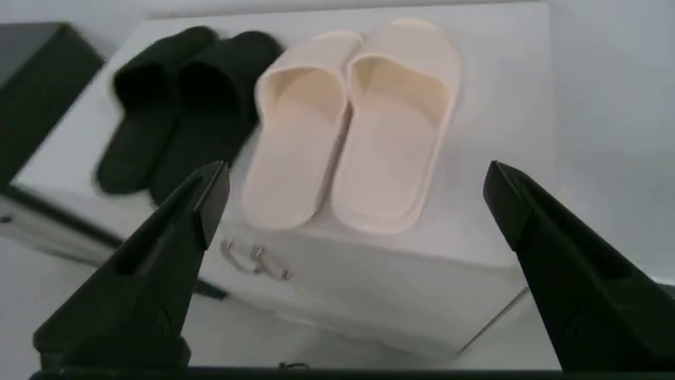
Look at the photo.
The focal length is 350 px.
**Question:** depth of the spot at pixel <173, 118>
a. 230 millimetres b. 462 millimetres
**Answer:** b. 462 millimetres

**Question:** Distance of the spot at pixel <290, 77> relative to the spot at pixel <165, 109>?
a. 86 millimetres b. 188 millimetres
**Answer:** b. 188 millimetres

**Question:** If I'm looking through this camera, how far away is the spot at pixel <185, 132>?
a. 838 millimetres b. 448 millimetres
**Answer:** b. 448 millimetres

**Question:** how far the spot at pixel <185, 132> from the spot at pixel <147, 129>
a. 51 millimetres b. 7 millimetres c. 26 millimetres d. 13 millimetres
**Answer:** a. 51 millimetres

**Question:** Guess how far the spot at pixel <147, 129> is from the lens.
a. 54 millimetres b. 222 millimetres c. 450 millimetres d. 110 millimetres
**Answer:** c. 450 millimetres

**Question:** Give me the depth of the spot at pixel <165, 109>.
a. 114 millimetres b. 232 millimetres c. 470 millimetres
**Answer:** c. 470 millimetres

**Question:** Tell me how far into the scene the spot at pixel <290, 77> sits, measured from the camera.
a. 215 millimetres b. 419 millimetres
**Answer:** b. 419 millimetres

